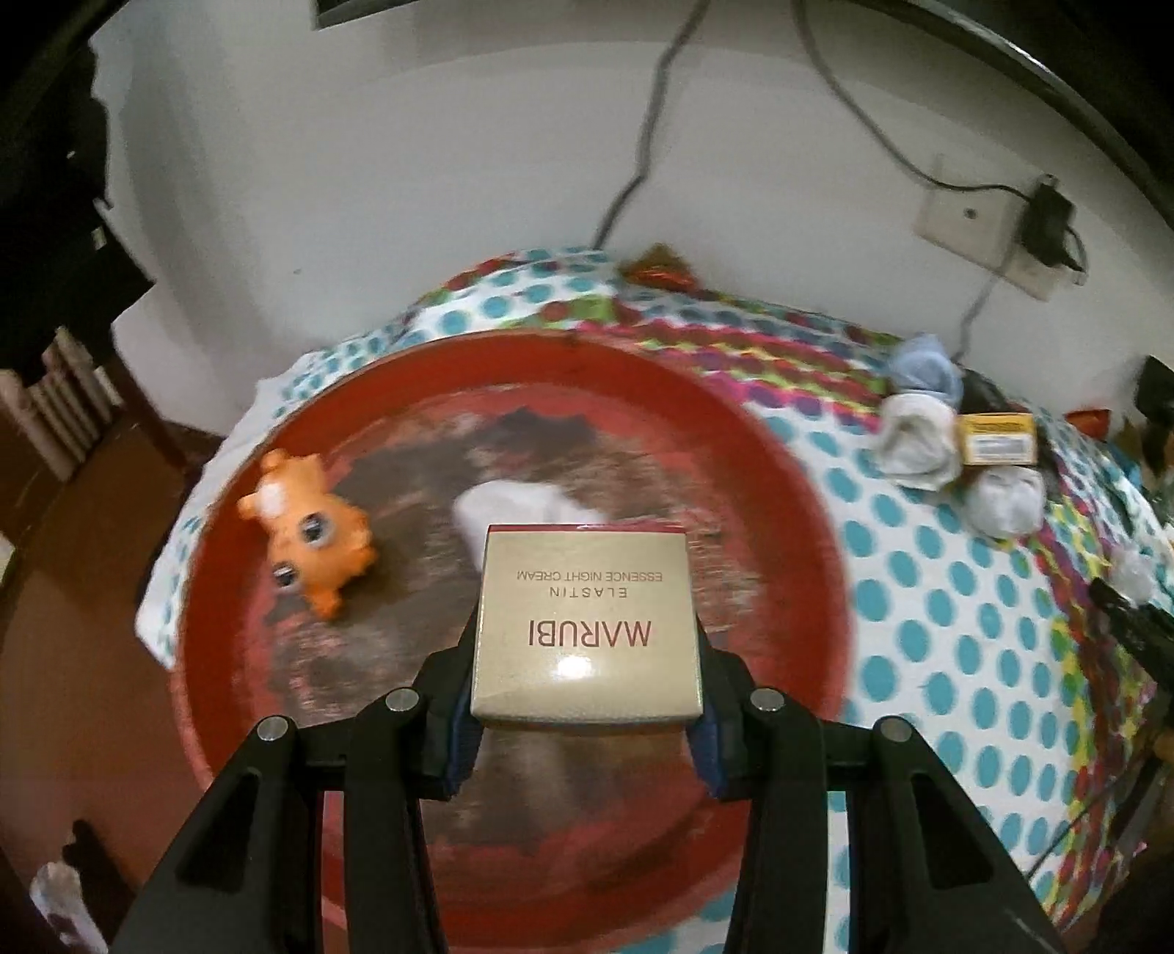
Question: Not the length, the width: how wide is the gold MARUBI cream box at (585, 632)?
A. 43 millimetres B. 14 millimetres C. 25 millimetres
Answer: A

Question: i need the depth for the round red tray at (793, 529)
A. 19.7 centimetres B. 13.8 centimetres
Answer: A

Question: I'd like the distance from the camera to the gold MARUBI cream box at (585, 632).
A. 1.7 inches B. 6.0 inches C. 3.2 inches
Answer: C

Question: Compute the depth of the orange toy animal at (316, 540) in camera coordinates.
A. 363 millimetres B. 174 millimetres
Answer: B

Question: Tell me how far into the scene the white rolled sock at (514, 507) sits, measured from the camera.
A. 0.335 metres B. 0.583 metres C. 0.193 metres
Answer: C

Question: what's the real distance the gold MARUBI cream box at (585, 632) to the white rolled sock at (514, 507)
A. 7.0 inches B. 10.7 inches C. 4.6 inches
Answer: C

